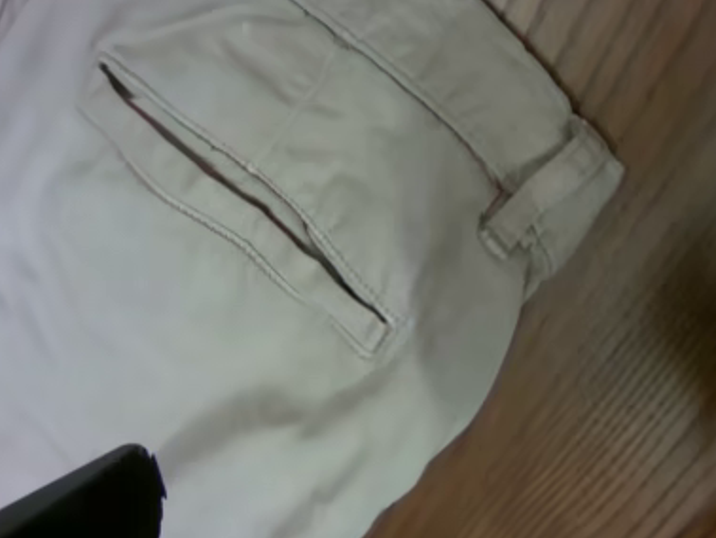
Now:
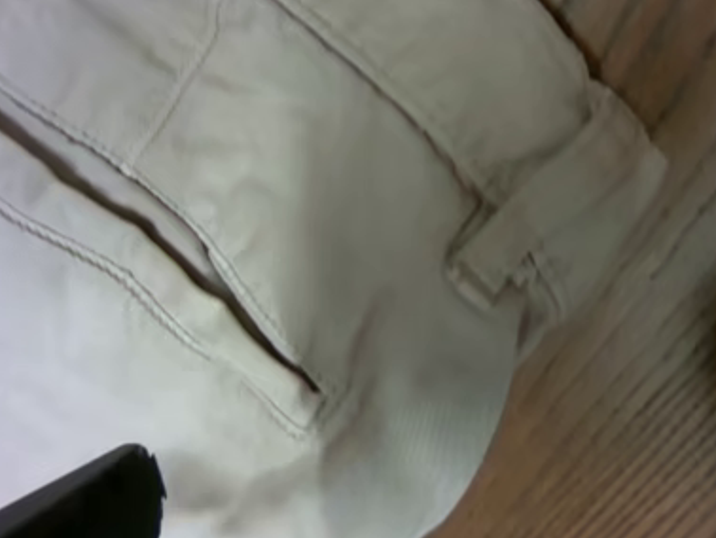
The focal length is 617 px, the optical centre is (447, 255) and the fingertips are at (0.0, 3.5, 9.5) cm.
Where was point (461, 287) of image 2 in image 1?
[488, 243]
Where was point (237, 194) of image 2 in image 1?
[331, 186]
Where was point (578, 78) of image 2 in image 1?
[565, 112]
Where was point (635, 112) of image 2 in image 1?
[601, 135]
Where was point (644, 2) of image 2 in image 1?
[608, 65]
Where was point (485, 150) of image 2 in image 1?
[505, 156]
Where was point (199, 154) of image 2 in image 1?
[305, 158]
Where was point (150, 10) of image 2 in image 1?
[280, 62]
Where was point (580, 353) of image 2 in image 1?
[566, 311]
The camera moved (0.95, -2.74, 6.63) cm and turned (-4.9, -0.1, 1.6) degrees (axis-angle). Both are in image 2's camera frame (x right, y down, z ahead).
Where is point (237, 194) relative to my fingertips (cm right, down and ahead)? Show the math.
Match in image 1: (331, 186)
Lens distortion: small
With the camera's turn undone = (331, 186) rotated by (4.9, 0.1, -1.6) degrees = (328, 135)
Parallax in x = 328 - 237 = 91 px
Pixels from centre = 328 - 447 = -119 px
Depth = (focal length * move right - pixels from centre * move ahead) / parallax = (617 * 0.95 - (-119) * 6.63) / 91 = (586.15 - (-788.97)) / 91 = 1375.12 / 91 = 15.1 cm
Right of the camera = (x - centre x) * depth / focal length = (237 - 447) * 15.1 / 617 = -5.1 cm
Down from the camera = (y - centre y) * depth / focal length = (194 - 255) * 15.1 / 617 = -1.5 cm
Offset = (right, down, depth) - fingertips = (-5.1, -1.5, 15.1) - (0.0, 3.5, 9.5) = (-5.1, -5.0, 5.6) cm
Between the fingers? no
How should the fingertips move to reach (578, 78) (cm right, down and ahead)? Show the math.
Match in image 1: (565, 112)
Lens distortion: small
With the camera's turn undone = (565, 112) rotated by (4.9, 0.1, -1.6) degrees = (564, 52)
Parallax in y = 52 - 78 = -26 px
Pixels from centre = 52 - 255 = -203 px
Depth = (focal length * move down - pixels from centre * move ahead) / parallax = (617 * (-2.74) - (-203) * 6.63) / (-26) = (-1690.58 - (-1345.89)) / (-26) = -344.69 / (-26) = 13.3 cm
Right of the camera = (x - centre x) * depth / focal length = (578 - 447) * 13.3 / 617 = 2.8 cm
Down from the camera = (y - centre y) * depth / focal length = (78 - 255) * 13.3 / 617 = -3.8 cm
Offset = (right, down, depth) - fingertips = (2.8, -3.8, 13.3) - (0.0, 3.5, 9.5) = (2.8, -7.3, 3.8) cm
Between the fingers? no
